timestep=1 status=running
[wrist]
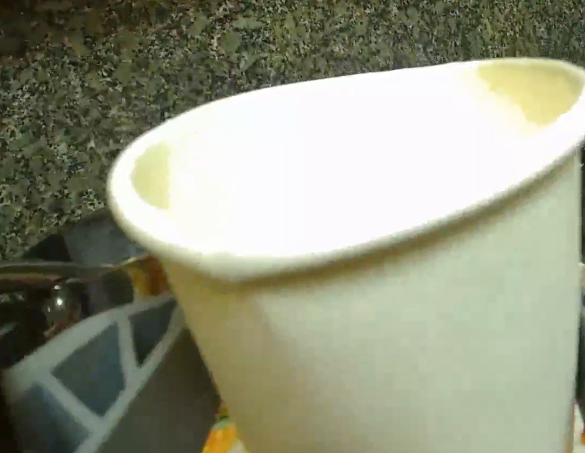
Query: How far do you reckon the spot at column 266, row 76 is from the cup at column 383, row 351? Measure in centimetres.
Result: 51.4
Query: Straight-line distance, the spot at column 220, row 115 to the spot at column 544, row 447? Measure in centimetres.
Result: 8.4
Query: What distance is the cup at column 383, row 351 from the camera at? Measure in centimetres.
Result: 6.5
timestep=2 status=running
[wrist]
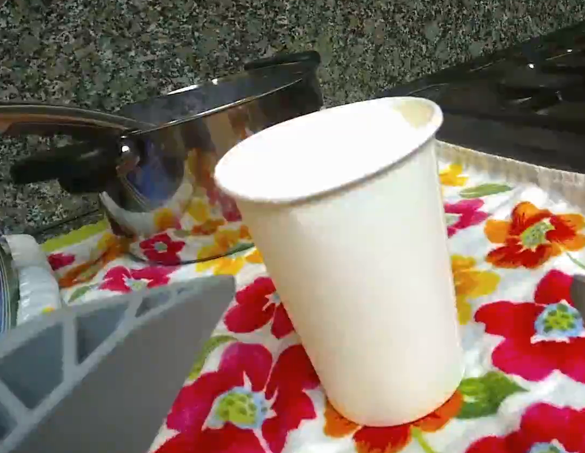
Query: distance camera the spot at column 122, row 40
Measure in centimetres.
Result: 57.0
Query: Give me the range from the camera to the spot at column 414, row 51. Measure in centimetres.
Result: 69.4
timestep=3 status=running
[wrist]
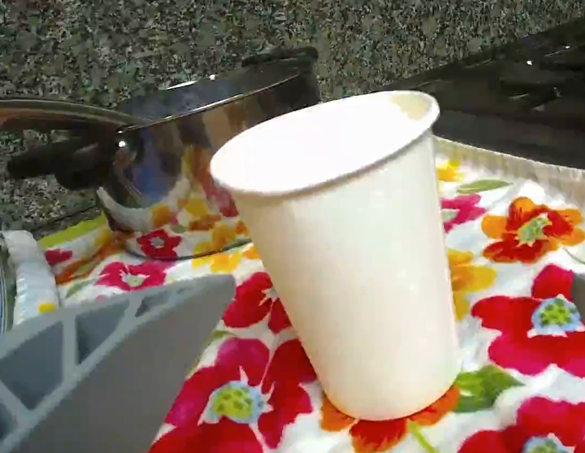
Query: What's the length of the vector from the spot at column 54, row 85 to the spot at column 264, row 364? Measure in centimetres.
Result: 44.2
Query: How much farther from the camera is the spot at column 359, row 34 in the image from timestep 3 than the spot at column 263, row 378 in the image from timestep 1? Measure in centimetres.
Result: 58.9
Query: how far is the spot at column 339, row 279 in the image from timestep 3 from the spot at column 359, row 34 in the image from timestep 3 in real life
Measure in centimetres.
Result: 56.6
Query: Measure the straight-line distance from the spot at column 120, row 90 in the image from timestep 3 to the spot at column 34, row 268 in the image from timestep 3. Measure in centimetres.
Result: 25.3
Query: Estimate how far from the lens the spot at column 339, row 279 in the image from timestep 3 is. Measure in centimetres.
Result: 16.7
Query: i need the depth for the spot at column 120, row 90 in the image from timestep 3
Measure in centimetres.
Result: 58.5
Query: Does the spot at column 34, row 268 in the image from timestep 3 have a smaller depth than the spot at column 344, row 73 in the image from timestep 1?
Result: Yep
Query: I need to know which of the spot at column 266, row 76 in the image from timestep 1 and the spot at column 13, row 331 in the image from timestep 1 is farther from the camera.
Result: spot at column 266, row 76 in the image from timestep 1
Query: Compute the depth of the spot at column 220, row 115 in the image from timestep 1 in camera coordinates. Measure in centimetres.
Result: 10.5
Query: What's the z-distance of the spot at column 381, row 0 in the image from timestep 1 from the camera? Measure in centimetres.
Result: 58.1
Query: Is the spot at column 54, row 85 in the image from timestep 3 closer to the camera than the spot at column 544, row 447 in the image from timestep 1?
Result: Nope
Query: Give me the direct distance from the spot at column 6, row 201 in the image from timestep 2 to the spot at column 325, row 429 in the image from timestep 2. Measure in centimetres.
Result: 49.5
